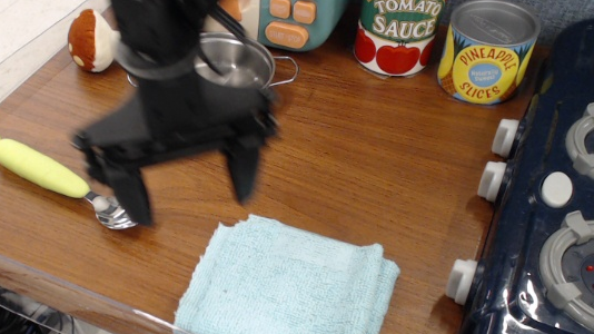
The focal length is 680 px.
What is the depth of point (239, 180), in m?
0.359
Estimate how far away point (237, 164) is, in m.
0.348
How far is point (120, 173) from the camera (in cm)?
33.2
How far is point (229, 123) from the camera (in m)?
0.350
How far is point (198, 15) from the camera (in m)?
0.272
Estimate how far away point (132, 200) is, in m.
0.349
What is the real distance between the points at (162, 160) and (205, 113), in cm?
4.0
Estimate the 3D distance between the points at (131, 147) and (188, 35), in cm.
7.9
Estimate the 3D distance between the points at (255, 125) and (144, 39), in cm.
8.2
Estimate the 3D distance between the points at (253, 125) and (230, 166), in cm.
4.4
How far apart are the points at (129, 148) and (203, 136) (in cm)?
3.8
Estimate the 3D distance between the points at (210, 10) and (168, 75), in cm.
3.2
